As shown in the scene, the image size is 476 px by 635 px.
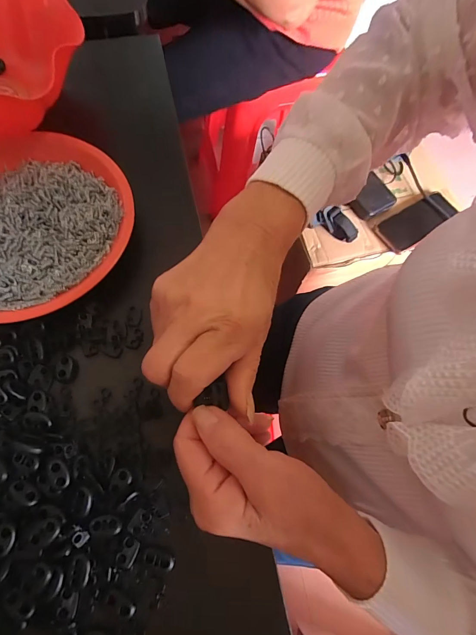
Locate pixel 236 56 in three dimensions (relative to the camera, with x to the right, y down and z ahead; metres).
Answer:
(-0.013, -0.541, 0.758)

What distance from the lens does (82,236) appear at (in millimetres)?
289

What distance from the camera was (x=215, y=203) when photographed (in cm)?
120.0

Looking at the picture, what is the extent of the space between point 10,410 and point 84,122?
355 mm

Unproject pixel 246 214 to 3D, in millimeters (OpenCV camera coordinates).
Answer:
(4, -68, 238)

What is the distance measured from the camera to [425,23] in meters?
0.255

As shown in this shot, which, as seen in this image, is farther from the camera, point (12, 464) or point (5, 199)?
point (5, 199)

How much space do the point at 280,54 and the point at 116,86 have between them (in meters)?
0.503

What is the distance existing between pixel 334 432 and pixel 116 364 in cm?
21.3

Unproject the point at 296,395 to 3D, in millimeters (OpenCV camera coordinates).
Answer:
(64, 92, 390)

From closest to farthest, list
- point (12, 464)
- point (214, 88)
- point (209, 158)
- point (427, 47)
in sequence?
1. point (12, 464)
2. point (427, 47)
3. point (214, 88)
4. point (209, 158)

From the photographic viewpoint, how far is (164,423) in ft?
0.832

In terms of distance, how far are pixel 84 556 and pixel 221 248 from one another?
22.2cm

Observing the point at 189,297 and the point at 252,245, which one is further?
the point at 252,245

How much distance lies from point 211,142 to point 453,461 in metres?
1.405

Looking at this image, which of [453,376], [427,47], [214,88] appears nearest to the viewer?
[453,376]

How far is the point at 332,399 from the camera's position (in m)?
0.339

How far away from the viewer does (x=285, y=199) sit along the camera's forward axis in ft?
0.797

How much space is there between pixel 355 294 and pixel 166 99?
338 mm

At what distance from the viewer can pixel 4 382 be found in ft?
0.760

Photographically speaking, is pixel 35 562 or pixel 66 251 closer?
pixel 35 562

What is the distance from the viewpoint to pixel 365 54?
0.272 meters

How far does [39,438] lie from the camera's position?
0.724 feet
